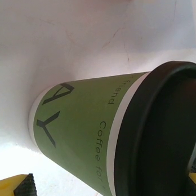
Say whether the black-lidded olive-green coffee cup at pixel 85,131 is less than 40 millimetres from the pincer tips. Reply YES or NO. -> YES.
